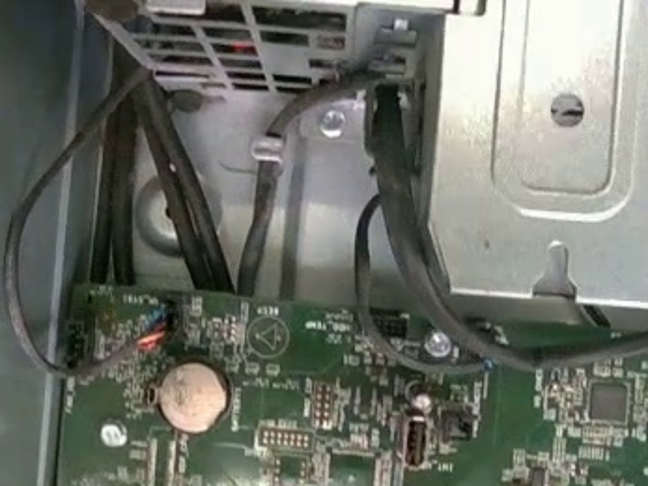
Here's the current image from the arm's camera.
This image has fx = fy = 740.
Input: From the camera, how far is point [344, 146]?
Output: 9.3 inches
Input: From the camera, how far is point [124, 374]?
Output: 8.7 inches
Input: From the camera, how far is point [193, 60]?
Output: 7.8 inches
Input: From the camera, how far is point [247, 159]?
Output: 9.4 inches
Input: From the camera, how far is point [230, 36]?
Output: 6.7 inches
Input: From the camera, how far is point [157, 438]?
Output: 8.7 inches
Input: At what distance from the camera does point [434, 402] appear?
Output: 8.6 inches
